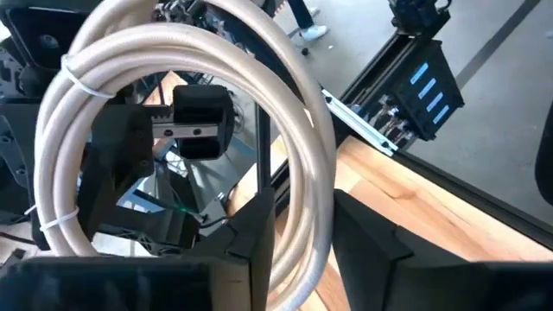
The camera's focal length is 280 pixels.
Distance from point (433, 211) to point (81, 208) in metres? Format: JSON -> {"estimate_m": 0.372}
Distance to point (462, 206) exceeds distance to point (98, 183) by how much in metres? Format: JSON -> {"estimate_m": 0.190}
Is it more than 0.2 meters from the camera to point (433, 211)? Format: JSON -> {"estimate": true}
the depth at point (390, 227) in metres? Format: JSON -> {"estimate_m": 0.072}
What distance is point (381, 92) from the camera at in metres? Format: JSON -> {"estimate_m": 0.514}
